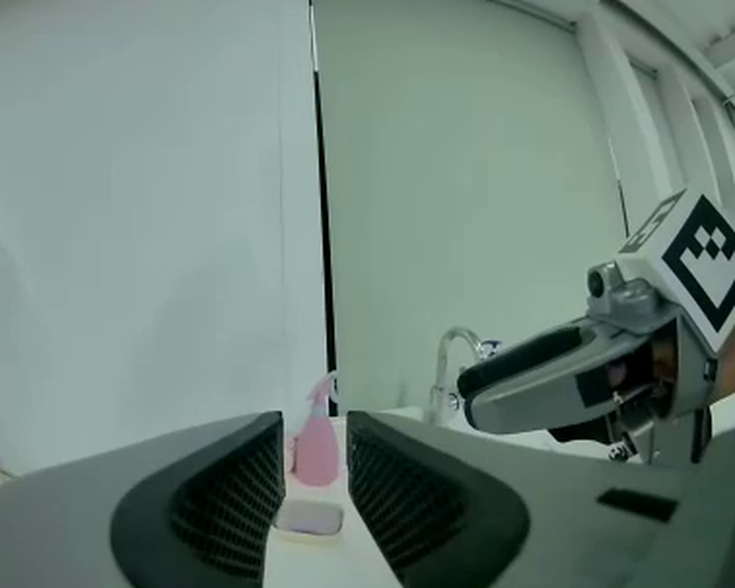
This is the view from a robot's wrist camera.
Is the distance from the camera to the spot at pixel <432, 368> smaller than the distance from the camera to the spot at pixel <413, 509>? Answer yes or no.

no

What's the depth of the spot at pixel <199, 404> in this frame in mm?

approximately 620 mm

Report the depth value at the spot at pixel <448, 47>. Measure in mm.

approximately 1005 mm

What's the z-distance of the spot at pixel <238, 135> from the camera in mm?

approximately 640 mm

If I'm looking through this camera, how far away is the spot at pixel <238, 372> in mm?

approximately 643 mm

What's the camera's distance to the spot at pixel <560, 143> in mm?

approximately 1157 mm

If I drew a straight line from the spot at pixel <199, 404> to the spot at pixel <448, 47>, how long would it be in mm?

approximately 1556 mm

